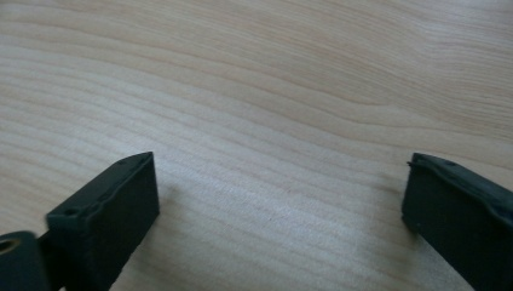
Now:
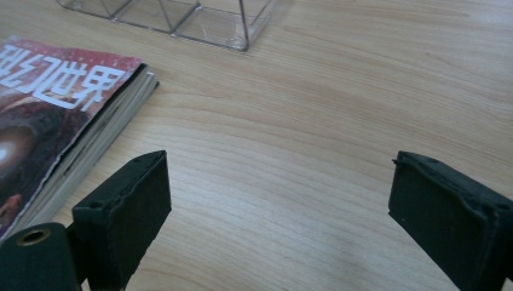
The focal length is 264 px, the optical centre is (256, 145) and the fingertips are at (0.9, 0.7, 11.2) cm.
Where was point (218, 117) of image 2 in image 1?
[73, 34]
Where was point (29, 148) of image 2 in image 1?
out of view
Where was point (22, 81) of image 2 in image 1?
out of view
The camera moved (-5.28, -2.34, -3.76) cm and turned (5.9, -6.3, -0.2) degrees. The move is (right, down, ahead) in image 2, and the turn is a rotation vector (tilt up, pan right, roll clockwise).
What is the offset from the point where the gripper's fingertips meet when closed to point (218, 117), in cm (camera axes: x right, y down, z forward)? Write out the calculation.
Same point in image 1: (73, 34)
Lens distortion: small
With the camera's turn undone = (73, 34) rotated by (-5.9, 6.3, 0.2) degrees = (119, 70)
Parallax in x = 119 - 218 = -99 px
Pixels from centre = 119 - 256 = -137 px
Depth = (focal length * move right - pixels from centre * move ahead) / parallax = (264 * (-5.28) - (-137) * (-3.76)) / (-99) = (-1393.92 - 515.12) / (-99) = -1909.04 / (-99) = 19.3 cm
Right of the camera = (x - centre x) * depth / focal length = (218 - 256) * 19.3 / 264 = -2.8 cm
Down from the camera = (y - centre y) * depth / focal length = (117 - 145) * 19.3 / 264 = -2.0 cm
Offset = (right, down, depth) - fingertips = (-2.8, -2.0, 19.3) - (0.9, 0.7, 11.2) = (-3.7, -2.7, 8.1) cm
Would the fingertips close on that exact spot? no
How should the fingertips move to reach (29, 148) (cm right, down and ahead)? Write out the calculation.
Same point in image 1: out of view, so can't triangulate
Estimated depth ≈ 17.7 cm
Right of the camera ≈ -15.4 cm
Down from the camera ≈ 0.2 cm
Offset = (right, down, depth) - fingertips = (-15.4, 0.2, 17.7) - (0.9, 0.7, 11.2) = (-16.3, -0.5, 6.5) cm
Would the fingertips close on that exact spot? no
